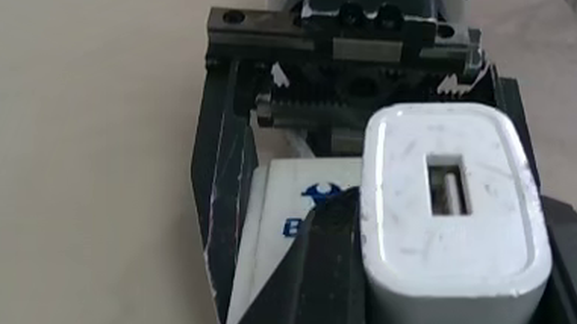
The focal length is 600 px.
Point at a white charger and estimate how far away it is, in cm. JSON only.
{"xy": [456, 252], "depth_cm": 7.1}
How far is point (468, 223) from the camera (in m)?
0.075
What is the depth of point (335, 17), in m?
0.158
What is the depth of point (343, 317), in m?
0.066
